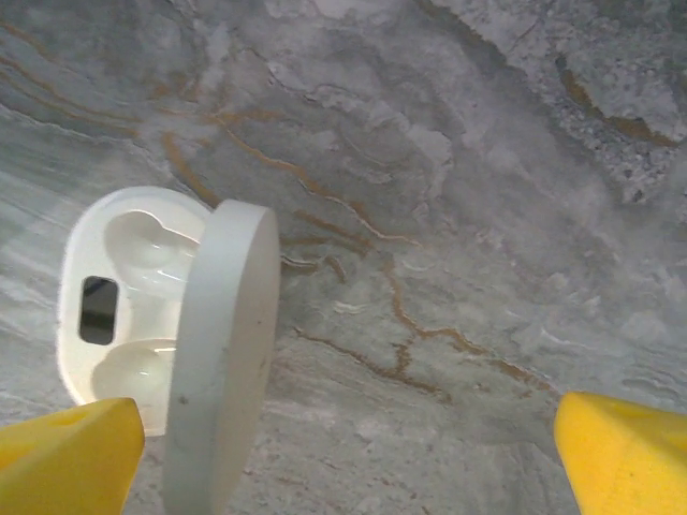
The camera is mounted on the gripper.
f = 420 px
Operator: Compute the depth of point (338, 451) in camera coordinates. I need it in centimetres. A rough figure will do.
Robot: Approximately 12 centimeters
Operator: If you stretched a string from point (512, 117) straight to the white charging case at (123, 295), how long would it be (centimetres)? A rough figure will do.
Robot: Approximately 11 centimeters
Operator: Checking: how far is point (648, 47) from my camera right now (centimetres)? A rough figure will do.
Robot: Approximately 11 centimeters
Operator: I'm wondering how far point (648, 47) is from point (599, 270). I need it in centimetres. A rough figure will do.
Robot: Approximately 6 centimeters
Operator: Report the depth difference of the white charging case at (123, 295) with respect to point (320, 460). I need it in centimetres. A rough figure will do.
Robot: Approximately -2 centimeters
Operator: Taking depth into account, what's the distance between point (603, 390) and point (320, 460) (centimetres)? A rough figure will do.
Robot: Approximately 8 centimeters
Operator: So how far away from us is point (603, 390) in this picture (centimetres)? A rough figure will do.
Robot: Approximately 12 centimeters
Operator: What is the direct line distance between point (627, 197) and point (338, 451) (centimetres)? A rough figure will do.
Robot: Approximately 11 centimeters
